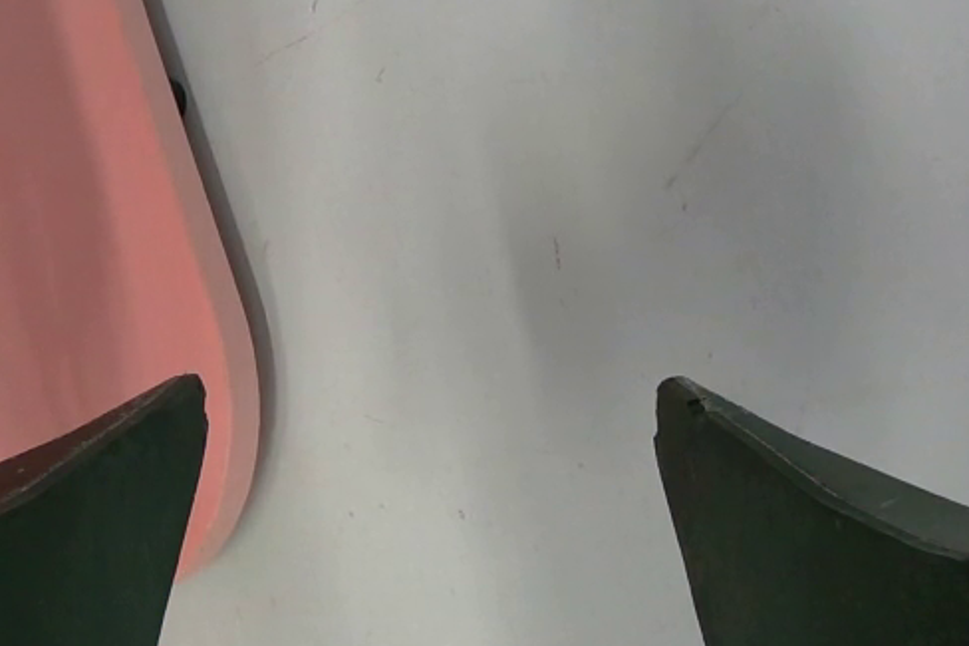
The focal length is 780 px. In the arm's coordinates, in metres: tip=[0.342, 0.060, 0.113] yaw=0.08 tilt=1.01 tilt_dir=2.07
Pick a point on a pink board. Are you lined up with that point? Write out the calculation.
Pink board: pixel (74, 253)
Where the gripper would land if lowered vertically: (603, 359)
Gap right in the picture ≈ -0.213 m
Gap up in the picture ≈ 0.037 m
Picture right, in the arm's axes = (cos(yaw), sin(yaw)) = (cos(0.08), sin(0.08)) = (0.997, 0.080)
Picture up, in the arm's axes = (-sin(yaw), cos(yaw)) = (-0.080, 0.997)
Move = gap right × picture right + gap up × picture up = -0.213 × (0.997, 0.080) + 0.037 × (-0.080, 0.997) = (-0.215, 0.020) m
Target = tip + move = (0.342, 0.060) + (-0.215, 0.020) = (0.127, 0.080) m
Length of the move = √((-0.215)² + 0.020²) = 0.216 m
Lined up (within 0.02 m)? 0.216 ≥ 0.02, so no
